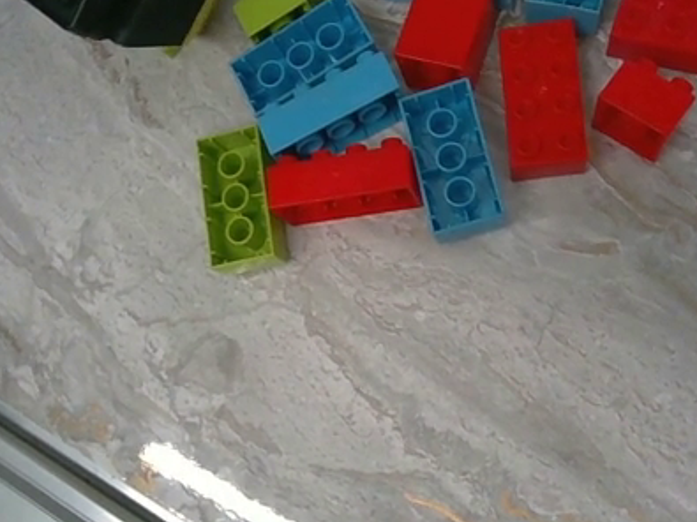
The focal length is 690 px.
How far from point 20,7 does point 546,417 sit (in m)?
0.361

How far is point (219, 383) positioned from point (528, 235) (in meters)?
0.159

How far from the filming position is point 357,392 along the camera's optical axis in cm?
30.9

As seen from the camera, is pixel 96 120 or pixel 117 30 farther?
pixel 96 120

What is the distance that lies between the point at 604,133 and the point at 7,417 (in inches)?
12.79

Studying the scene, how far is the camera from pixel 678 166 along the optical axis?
0.293 metres

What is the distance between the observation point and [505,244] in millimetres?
306

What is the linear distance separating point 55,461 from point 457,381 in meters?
0.208

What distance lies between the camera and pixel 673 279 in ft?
0.934

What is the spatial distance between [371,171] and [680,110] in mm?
124

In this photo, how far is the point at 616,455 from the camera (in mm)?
276

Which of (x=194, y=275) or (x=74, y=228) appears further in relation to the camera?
(x=74, y=228)

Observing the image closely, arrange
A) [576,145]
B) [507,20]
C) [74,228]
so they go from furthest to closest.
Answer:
[74,228] > [507,20] > [576,145]

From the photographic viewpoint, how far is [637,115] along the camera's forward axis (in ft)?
0.891

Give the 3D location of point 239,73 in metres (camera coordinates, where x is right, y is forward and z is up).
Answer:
(-0.051, 0.333, 0.088)

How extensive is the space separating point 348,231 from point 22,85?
21.0cm

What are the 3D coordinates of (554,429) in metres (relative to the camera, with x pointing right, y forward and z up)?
(0.087, 0.284, -0.071)

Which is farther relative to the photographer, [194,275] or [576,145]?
[194,275]

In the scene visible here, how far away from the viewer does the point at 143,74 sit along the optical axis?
0.373 meters

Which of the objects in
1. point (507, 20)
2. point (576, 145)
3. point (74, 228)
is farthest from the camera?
point (74, 228)

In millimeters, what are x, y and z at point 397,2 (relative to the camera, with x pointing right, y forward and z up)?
(24, 343, 125)

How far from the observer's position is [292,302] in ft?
1.070

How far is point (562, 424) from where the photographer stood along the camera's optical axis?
284 millimetres
